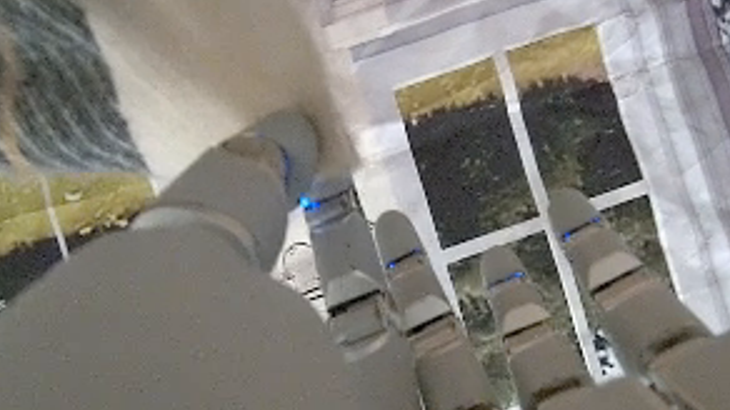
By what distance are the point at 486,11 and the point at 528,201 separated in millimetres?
139

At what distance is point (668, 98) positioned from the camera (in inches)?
17.21

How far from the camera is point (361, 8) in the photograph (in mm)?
451

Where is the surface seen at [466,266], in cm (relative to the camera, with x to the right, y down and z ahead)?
(7.8, 4.4, 41.3)

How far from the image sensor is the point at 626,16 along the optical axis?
44.9 centimetres

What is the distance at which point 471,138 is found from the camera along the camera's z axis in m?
0.433

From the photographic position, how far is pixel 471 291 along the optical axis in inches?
16.13

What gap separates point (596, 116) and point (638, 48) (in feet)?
0.203

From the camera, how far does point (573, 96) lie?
437mm

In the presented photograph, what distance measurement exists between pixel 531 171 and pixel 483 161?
38 millimetres

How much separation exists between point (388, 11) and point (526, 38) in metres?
0.108

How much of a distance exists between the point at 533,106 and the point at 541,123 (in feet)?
0.045

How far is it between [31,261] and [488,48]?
0.372m

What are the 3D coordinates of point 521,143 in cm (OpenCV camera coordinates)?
(12.2, -4.2, 43.2)

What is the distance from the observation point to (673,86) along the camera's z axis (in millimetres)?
439

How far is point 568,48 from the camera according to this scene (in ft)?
1.454

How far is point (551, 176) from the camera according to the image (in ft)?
1.400

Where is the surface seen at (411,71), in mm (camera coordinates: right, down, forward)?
(38, -91, 443)
